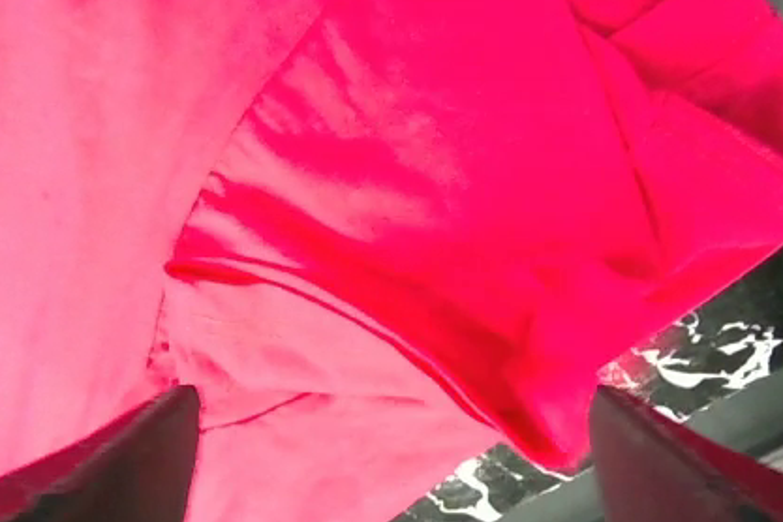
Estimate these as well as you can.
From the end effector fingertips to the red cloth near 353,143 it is ten centimetres.
